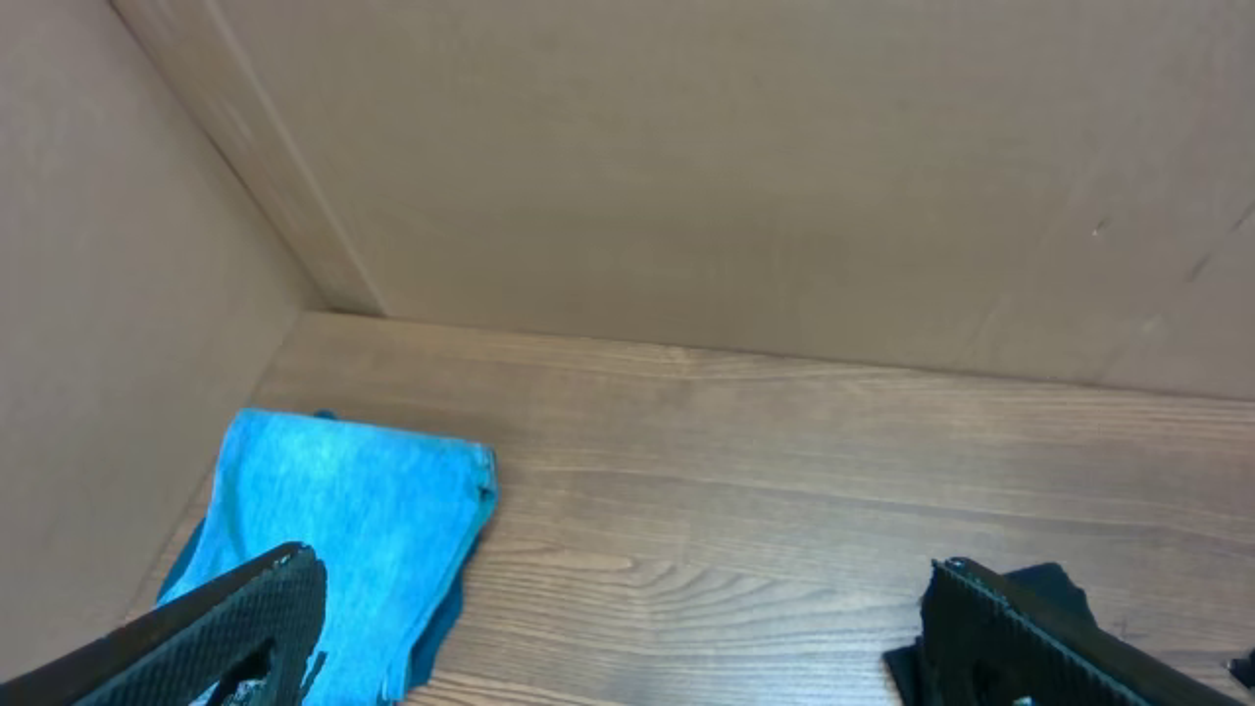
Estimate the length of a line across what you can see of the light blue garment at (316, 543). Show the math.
Real span ≈ 21.6 cm
Opposite edges: (212, 501), (443, 594)
Span in pixels = √((443 − 212)² + (594 − 501)²) = 249 px
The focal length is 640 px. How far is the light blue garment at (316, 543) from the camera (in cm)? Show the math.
Depth = focal length × real span / span in pixels = 640 × 21.6 / 249 = 55.5 cm
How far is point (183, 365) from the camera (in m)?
0.645
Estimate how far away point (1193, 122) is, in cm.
44.7
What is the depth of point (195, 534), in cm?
62.4
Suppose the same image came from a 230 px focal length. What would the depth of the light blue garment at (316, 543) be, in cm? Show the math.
Depth = focal length × real span / span in pixels = 230 × 21.6 / 249 = 20.0 cm
